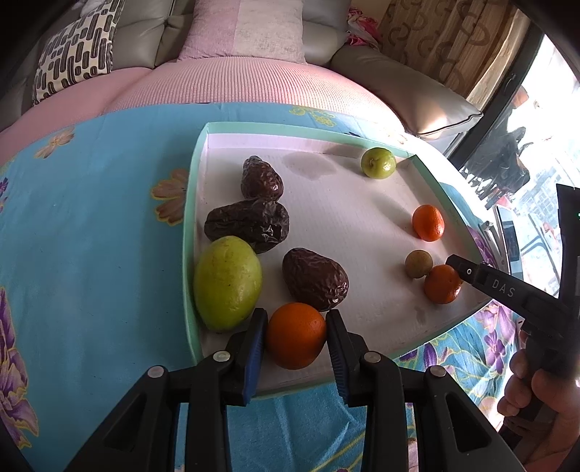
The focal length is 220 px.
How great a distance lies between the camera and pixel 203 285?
10.4 centimetres

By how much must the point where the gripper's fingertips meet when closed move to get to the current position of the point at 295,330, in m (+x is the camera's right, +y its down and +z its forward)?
(0.001, -0.001, -0.034)

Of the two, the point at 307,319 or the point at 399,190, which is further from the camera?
the point at 399,190

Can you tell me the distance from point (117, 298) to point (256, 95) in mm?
399

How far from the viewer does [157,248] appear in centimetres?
14.0

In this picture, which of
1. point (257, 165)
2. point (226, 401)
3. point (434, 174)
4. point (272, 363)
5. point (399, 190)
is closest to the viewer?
point (226, 401)

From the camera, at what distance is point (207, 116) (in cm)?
23.9

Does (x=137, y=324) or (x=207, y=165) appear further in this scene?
(x=207, y=165)

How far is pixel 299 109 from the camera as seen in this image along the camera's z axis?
0.31m

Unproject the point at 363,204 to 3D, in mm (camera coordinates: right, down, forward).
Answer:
(71, -53, 216)

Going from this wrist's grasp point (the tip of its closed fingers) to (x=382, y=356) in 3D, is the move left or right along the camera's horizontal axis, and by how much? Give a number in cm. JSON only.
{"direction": "right", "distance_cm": 3.3}

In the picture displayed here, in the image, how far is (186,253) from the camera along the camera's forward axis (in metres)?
0.11

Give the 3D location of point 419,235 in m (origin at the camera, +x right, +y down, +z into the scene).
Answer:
(0.133, -0.022, 0.207)

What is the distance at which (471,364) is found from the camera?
0.15m

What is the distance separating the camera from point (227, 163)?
19.7 centimetres

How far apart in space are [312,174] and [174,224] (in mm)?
143

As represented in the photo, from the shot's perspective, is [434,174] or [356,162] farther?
[434,174]

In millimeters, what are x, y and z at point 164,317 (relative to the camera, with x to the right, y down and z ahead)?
(-80, 38, 118)

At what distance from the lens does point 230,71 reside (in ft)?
1.15

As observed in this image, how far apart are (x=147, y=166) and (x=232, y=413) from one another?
0.23m

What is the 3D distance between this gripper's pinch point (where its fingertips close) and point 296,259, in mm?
33

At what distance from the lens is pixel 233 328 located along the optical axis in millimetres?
109

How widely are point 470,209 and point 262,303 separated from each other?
1.327 feet

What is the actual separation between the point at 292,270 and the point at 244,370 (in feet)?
0.24

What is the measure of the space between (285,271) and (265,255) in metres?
0.03

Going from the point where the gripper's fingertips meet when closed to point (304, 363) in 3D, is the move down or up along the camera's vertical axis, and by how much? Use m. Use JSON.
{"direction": "down", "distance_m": 0.017}

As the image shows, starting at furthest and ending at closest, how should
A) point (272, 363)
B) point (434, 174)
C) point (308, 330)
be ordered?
point (434, 174)
point (272, 363)
point (308, 330)
